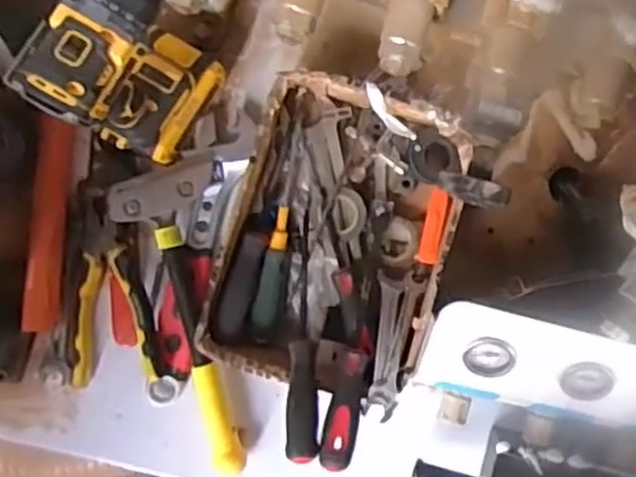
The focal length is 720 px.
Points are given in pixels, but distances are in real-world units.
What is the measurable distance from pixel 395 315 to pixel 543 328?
17.8cm

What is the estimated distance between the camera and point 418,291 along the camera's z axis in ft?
2.410

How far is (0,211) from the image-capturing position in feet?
2.482

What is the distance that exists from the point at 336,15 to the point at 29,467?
3.211ft

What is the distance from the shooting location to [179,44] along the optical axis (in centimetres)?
71.4

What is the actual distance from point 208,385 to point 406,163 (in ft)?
0.959

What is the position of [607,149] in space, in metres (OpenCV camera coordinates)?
(0.314, -0.097, 0.734)

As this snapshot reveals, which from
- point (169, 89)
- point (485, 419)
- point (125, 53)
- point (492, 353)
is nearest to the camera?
point (125, 53)

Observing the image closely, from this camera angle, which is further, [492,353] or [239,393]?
[239,393]

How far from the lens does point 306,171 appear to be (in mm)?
750

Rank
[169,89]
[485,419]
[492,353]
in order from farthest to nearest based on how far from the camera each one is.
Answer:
[485,419] > [169,89] > [492,353]

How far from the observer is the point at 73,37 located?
52.8 centimetres

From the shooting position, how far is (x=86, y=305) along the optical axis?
781mm

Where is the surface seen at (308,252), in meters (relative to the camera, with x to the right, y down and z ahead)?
(-0.005, 0.014, 0.739)

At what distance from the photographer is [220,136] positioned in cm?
76.5

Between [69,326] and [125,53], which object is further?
[69,326]

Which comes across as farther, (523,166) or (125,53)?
(523,166)

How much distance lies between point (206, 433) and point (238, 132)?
301 mm

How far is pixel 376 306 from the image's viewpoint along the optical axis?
73.1cm

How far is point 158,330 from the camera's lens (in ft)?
2.509

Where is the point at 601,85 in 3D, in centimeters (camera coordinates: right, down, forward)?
(19.3, -10.4, 45.9)

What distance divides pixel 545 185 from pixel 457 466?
0.307 metres

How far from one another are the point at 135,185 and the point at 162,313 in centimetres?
12.9
